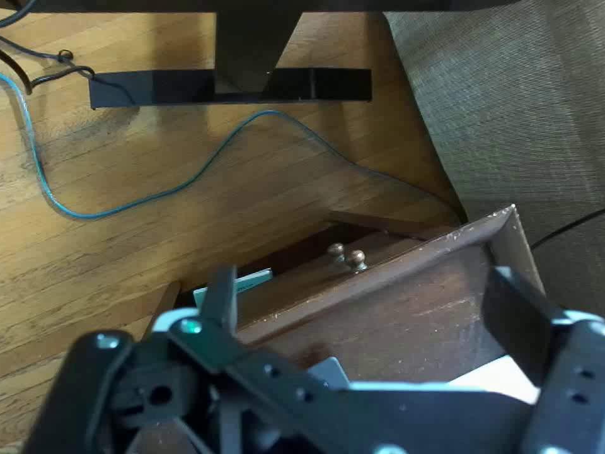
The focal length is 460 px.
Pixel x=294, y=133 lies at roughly 1147 millimeters from the camera.
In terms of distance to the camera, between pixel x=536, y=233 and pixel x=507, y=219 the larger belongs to pixel x=536, y=233.
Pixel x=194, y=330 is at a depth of 111 millimeters.
